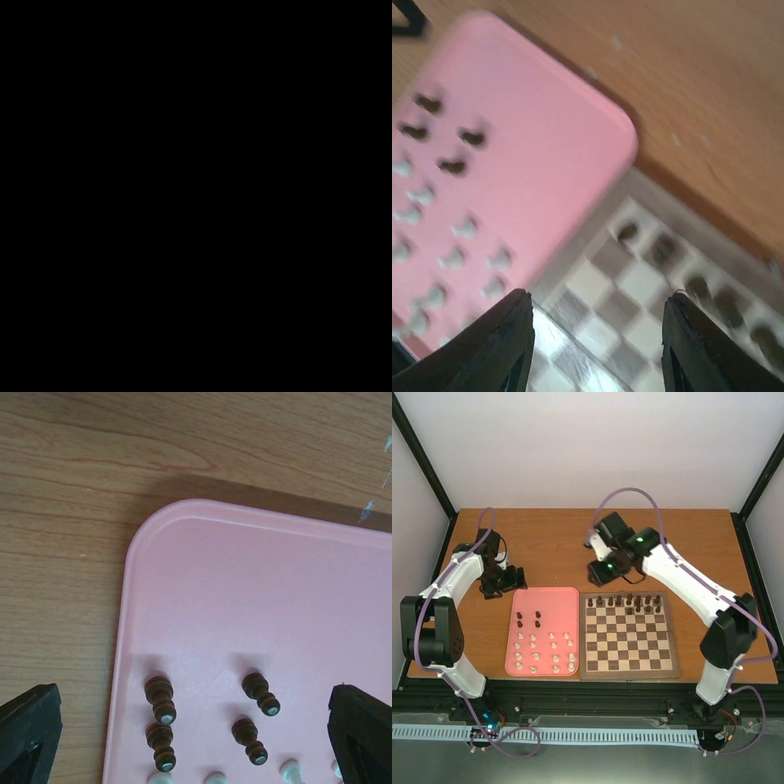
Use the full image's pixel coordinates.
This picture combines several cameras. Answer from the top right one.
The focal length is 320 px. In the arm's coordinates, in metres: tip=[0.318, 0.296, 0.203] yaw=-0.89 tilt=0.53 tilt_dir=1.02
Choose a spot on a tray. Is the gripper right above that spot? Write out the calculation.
Tray: pixel (540, 139)
Where the gripper would land: (640, 246)
Error right in the image ≈ -0.096 m
Error up in the image ≈ 0.096 m
Image right, in the arm's axes = (cos(yaw), sin(yaw)) = (cos(-0.89), sin(-0.89)) = (0.629, -0.777)
Image up, in the arm's axes = (-sin(yaw), cos(yaw)) = (0.777, 0.629)
Move = error right * image right + error up * image up = -0.096 * (0.629, -0.777) + 0.096 * (0.777, 0.629) = (0.014, 0.135) m
New position = tip + move = (0.318, 0.296) + (0.014, 0.135) = (0.332, 0.431) m
Distance to move = sqrt(0.014^2 + 0.135^2) = 0.136 m
Lined up (within 0.02 m)? 0.136 >= 0.02, so no
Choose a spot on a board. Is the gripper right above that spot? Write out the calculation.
Board: pixel (604, 282)
Where the gripper would land: (640, 246)
Error right in the image ≈ -0.029 m
Error up in the image ≈ -0.029 m
Image right, in the arm's axes = (cos(yaw), sin(yaw)) = (cos(-0.89), sin(-0.89)) = (0.629, -0.777)
Image up, in the arm's axes = (-sin(yaw), cos(yaw)) = (0.777, 0.629)
Move = error right * image right + error up * image up = -0.029 * (0.629, -0.777) + (-0.029) * (0.777, 0.629) = (-0.041, 0.004) m
New position = tip + move = (0.318, 0.296) + (-0.041, 0.004) = (0.277, 0.300) m
Distance to move = sqrt((-0.041)^2 + 0.004^2) = 0.041 m
Lined up (within 0.02 m)? 0.041 >= 0.02, so no
